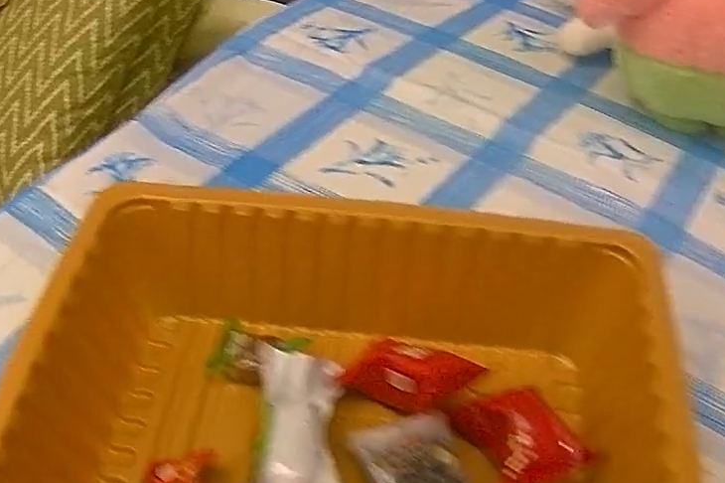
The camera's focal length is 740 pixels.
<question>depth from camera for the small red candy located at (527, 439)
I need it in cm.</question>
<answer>30.4 cm</answer>
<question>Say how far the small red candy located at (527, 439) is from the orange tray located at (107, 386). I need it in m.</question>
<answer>0.193 m</answer>
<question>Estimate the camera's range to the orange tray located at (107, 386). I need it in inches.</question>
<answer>12.7 in</answer>
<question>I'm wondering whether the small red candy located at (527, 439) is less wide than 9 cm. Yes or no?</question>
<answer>yes</answer>
